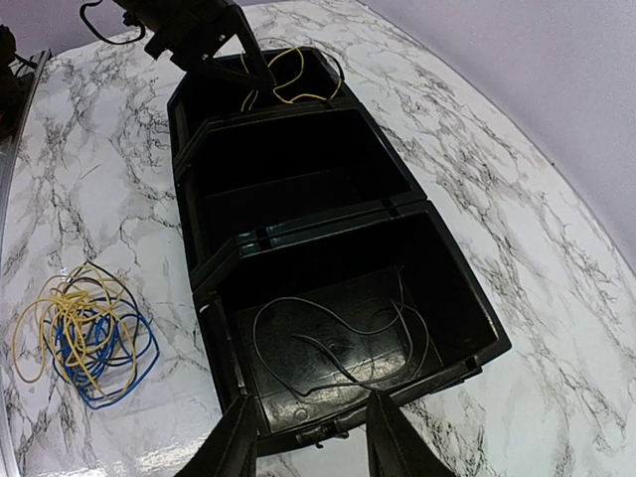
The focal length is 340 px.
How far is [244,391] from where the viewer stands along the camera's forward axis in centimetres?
19.0

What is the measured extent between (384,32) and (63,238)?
640 millimetres

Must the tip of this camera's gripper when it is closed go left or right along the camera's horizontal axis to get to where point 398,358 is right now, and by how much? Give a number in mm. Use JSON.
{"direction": "right", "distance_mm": 68}

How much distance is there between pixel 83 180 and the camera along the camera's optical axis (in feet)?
1.061

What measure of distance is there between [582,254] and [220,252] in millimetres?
408

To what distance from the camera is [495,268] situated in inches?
12.03

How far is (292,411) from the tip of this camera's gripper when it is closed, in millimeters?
149

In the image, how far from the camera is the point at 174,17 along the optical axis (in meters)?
0.201

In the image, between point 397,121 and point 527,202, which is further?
point 397,121

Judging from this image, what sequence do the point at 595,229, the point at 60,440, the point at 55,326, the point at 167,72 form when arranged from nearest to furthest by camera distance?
the point at 60,440 → the point at 55,326 → the point at 595,229 → the point at 167,72

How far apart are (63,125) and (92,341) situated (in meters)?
0.328

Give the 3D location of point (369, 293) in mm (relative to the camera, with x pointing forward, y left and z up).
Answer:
(277, -49, -47)

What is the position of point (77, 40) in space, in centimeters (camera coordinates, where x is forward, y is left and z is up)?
(54.6, 51.0, 42.8)

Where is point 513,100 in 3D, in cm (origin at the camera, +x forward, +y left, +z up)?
(46.5, -33.3, 22.1)

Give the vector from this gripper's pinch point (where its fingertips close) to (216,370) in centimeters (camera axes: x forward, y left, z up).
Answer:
(11.1, 6.2, -3.5)

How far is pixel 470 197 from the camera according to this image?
0.355 m

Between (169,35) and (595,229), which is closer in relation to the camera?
(169,35)

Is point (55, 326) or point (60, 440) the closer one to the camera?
point (60, 440)

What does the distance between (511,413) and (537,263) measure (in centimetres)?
16.6

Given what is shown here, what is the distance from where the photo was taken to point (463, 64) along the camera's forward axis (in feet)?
1.734

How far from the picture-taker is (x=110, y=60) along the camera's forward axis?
47.4 centimetres

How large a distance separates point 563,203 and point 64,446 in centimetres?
60.0

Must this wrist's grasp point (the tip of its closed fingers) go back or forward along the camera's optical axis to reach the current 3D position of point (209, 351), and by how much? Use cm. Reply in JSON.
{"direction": "forward", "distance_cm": 11.8}

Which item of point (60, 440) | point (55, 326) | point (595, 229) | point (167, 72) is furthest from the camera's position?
point (167, 72)

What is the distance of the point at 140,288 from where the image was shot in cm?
26.5

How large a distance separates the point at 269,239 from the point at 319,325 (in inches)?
3.52

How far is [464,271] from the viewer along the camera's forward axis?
20.8cm
